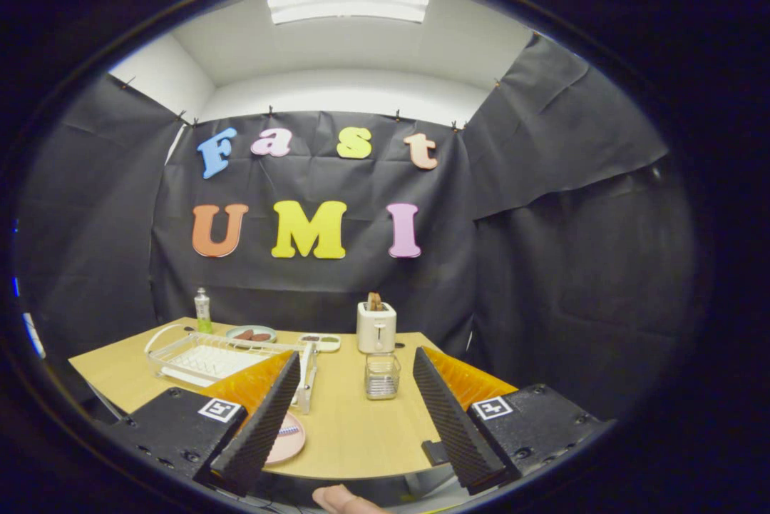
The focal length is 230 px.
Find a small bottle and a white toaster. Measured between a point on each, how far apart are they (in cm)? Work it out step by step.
Small bottle: at (204, 320), depth ~ 76.1 cm
White toaster: at (375, 320), depth ~ 72.4 cm
Offset in the image plane ~ 69.1 cm
Depth offset = 76.1 - 72.4 = 3.7 cm
Total distance = sqrt(offset in the image plane**2 + depth offset**2) = sqrt(69.1**2 + 3.7**2) = 69.2 cm
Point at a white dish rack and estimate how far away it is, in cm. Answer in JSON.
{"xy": [204, 355], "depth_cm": 52.1}
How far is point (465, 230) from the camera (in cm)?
113.9
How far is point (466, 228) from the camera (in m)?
1.140
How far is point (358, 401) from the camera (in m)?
0.431
